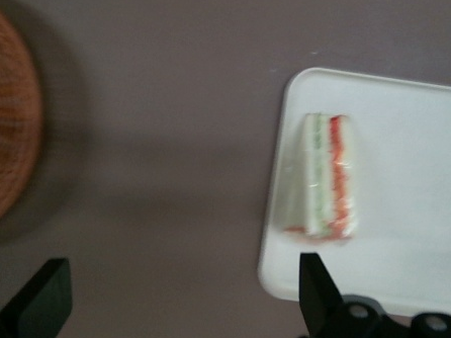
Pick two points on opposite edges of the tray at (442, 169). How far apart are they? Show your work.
True size ≈ 26.8 cm
Edge pixels: (408, 316), (441, 86)
Apparent size = sqrt((441 - 408)^2 + (316 - 86)^2) = 232 px
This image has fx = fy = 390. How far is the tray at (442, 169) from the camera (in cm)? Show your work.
Distance from the camera = focal length * true size / apparent size = 390 * 26.8 / 232 = 45.1 cm
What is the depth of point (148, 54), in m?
0.447
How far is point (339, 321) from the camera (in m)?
0.101
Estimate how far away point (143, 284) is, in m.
0.455
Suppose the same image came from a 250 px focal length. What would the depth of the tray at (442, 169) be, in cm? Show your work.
Distance from the camera = focal length * true size / apparent size = 250 * 26.8 / 232 = 28.9 cm
